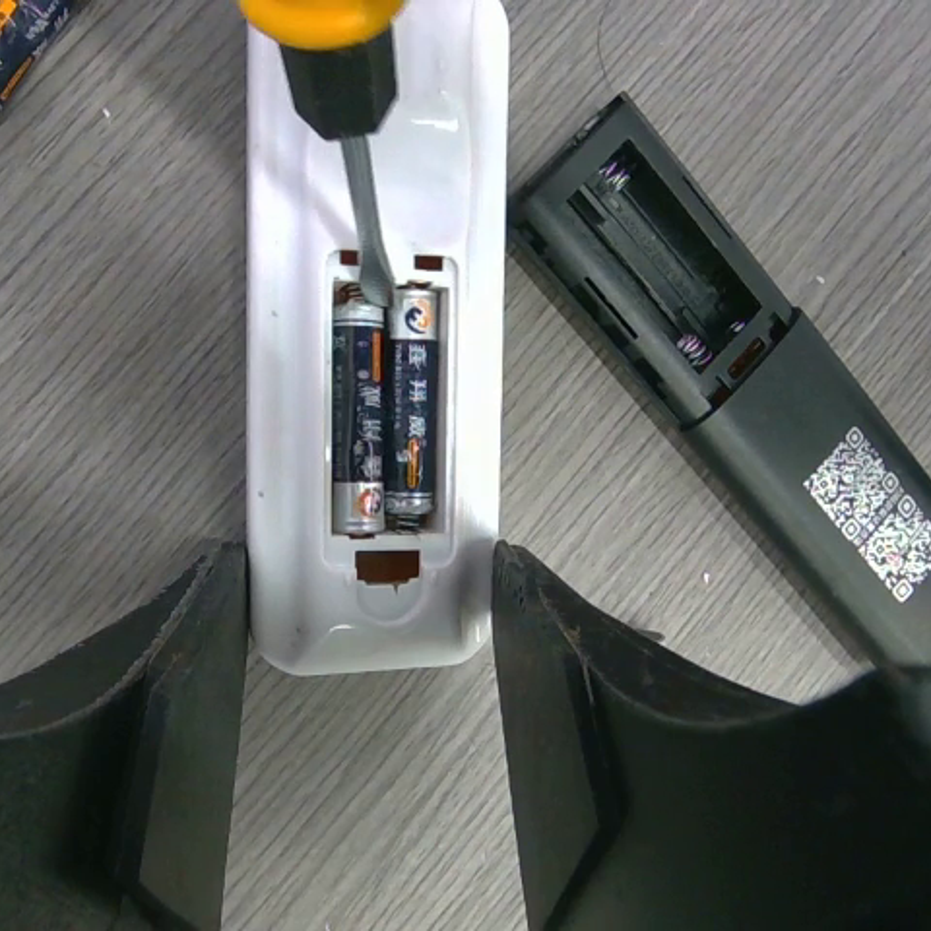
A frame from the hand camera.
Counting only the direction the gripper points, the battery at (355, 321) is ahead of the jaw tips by 2.8 centimeters.
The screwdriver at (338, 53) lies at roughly 8.2 centimeters from the camera.
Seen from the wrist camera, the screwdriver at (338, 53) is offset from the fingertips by 0.2 centimeters to the left.
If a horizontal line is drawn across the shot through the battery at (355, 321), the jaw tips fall below it.
